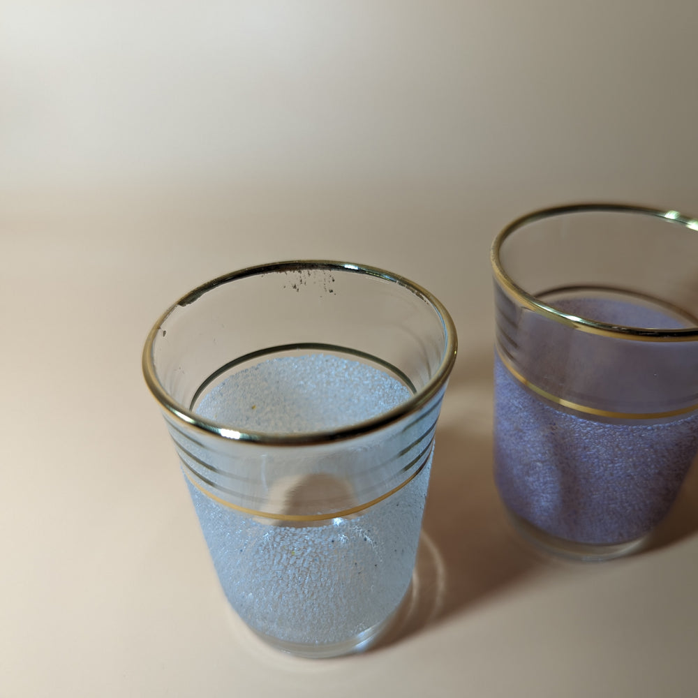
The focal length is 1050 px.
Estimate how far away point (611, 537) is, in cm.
21.5
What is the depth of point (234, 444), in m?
0.161
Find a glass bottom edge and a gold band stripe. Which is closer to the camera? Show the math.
Glass bottom edge: at (336, 647), depth ≈ 19.8 cm
Gold band stripe: at (306, 516), depth ≈ 17.3 cm
Depths: 17.3 < 19.8
Closer: gold band stripe
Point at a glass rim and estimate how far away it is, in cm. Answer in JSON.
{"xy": [303, 435], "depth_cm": 15.7}
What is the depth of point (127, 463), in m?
0.249
